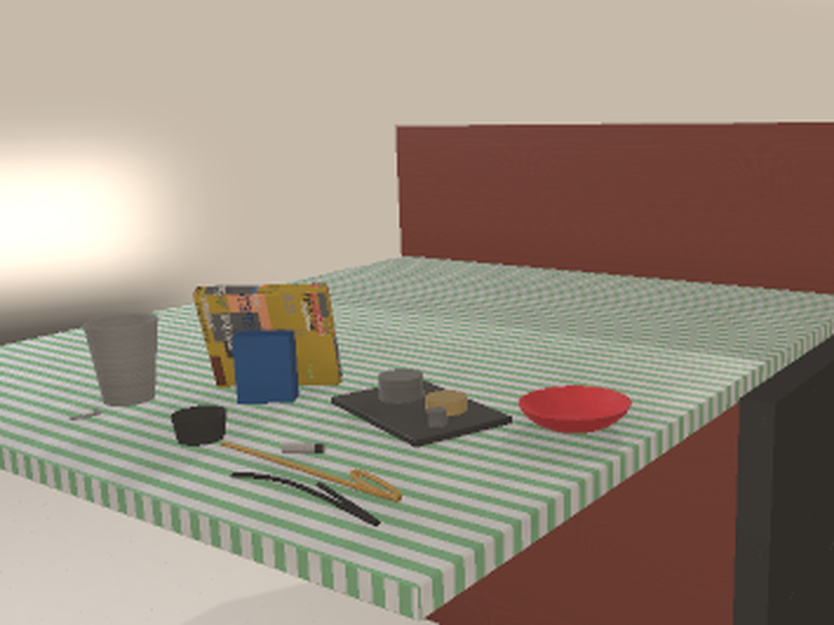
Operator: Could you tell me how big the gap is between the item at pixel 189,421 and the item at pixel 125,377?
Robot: 138 mm
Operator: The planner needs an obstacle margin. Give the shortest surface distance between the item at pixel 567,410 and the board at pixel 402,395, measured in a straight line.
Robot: 16 mm
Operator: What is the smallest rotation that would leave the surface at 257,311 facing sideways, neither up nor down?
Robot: 26 deg
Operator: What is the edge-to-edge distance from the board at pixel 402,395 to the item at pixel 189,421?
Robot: 139 mm
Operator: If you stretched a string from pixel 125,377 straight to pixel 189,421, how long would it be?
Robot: 147 mm
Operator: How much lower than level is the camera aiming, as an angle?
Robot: 12 deg
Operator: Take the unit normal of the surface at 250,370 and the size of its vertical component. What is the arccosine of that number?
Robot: 90 deg
